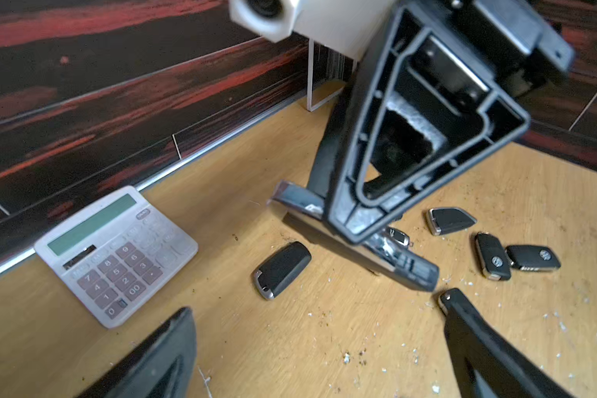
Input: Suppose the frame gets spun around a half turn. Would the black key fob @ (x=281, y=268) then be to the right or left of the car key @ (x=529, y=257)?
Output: right
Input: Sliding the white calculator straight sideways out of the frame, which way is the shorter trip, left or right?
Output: left
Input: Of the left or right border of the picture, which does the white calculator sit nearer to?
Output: left
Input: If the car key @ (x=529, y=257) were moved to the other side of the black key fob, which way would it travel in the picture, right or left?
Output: left
